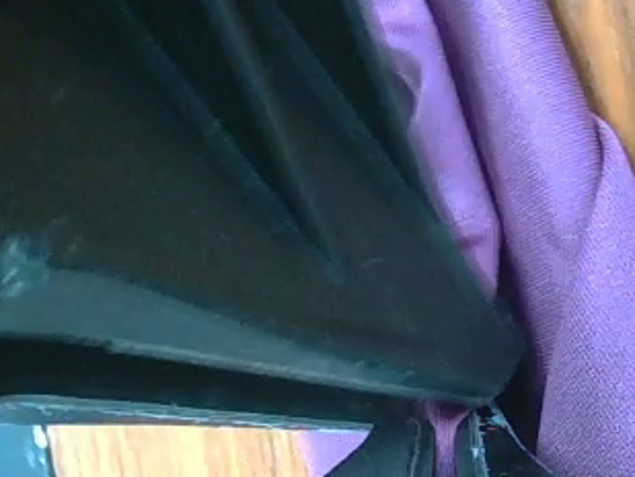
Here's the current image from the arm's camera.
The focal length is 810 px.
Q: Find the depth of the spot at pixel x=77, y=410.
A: 11.2 cm
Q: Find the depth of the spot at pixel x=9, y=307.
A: 7.5 cm
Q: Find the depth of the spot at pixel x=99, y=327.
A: 8.2 cm
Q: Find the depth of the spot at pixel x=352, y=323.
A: 9.8 cm
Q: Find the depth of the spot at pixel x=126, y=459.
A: 26.4 cm
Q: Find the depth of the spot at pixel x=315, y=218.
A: 9.8 cm
